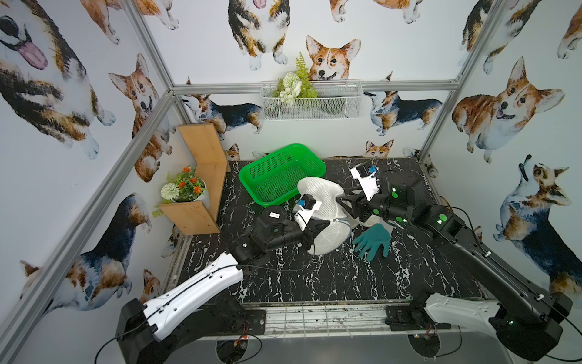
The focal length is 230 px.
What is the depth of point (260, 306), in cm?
79.8
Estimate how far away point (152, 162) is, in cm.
82.8
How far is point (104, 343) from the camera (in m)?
0.37
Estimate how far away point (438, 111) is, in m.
1.06
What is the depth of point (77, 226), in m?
0.53
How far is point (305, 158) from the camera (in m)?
1.19
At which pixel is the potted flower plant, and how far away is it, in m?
(186, 186), 0.840 m
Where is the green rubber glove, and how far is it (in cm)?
(376, 235), 94.5 cm
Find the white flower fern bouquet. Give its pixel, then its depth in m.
(292, 87), 0.810 m
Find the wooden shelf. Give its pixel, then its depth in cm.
(192, 218), 85.3 cm
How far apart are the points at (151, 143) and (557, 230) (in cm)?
128.6
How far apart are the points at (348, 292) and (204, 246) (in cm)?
59.7
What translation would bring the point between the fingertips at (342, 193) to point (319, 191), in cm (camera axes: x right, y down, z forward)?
-6.7, -0.6, -1.1
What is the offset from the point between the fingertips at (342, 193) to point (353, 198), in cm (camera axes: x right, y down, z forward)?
1.4, 0.7, -8.9
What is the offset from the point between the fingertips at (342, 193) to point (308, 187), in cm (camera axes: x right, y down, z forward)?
-9.9, -1.9, -1.1
